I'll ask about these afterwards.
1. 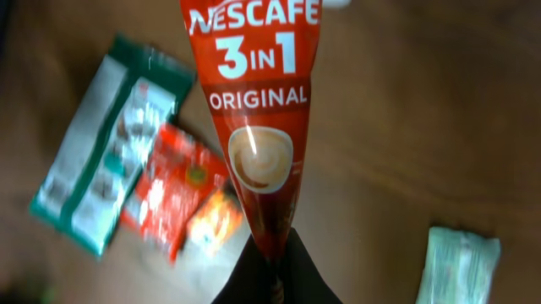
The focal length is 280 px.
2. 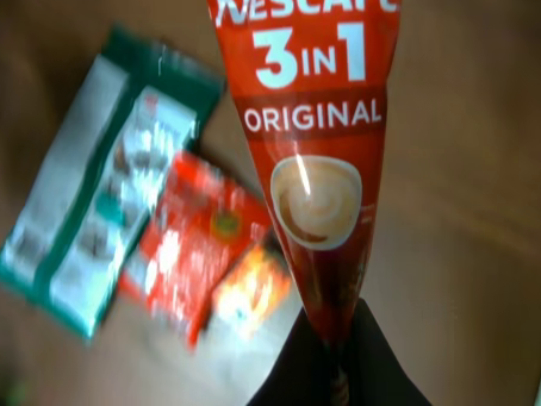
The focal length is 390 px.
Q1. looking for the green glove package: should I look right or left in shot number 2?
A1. Left.

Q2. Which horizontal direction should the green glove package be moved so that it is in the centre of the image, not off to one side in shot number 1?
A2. Right.

